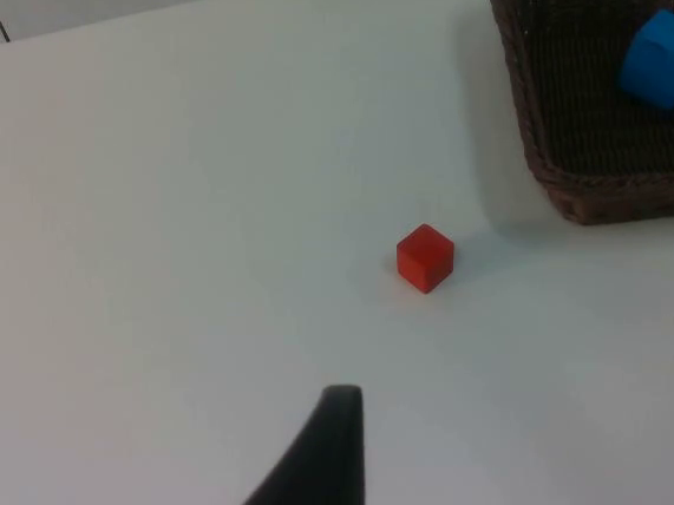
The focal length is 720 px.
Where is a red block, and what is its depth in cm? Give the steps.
Location: (426, 250)
Endpoints: (404, 278), (445, 237)
Apparent size = √((445 - 404)² + (278 - 237)²) = 58 px
Actual size ≈ 3.9 cm
Distance from the camera = focal length · actual size / apparent size = 720 · 3.9 / 58 = 48.4 cm
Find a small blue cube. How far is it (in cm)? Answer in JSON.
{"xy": [669, 53], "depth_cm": 54.3}
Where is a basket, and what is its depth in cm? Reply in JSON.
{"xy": [612, 157], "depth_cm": 55.2}
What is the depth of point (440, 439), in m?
0.420
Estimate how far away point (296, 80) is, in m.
0.641
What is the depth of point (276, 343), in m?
0.465
